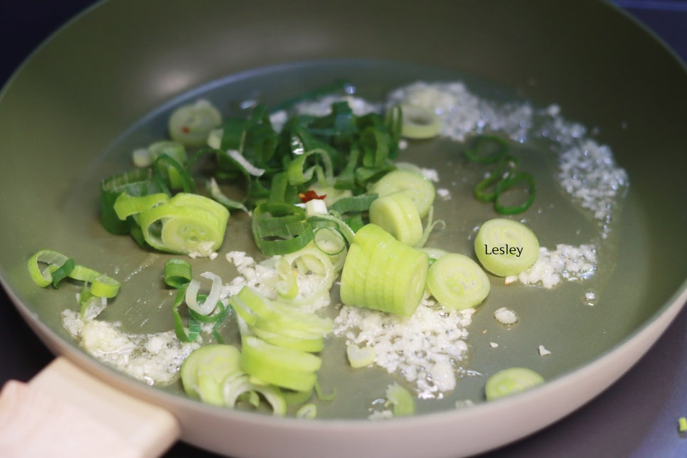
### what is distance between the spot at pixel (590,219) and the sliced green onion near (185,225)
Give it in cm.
About 14.2 centimeters.

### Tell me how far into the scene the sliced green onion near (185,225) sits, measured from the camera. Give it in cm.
About 38.0 centimeters.

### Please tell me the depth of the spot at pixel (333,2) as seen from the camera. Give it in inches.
About 18.2 inches.

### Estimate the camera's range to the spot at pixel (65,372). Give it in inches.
About 12.6 inches.

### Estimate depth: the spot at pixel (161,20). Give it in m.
About 0.449 meters.

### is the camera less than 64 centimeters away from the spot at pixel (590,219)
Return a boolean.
True

